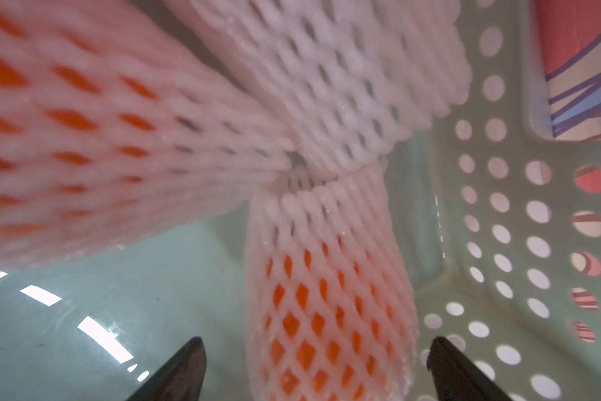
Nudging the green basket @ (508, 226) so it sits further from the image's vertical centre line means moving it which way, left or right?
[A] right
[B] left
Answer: A
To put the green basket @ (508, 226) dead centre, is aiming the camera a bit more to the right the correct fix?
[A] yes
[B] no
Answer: A
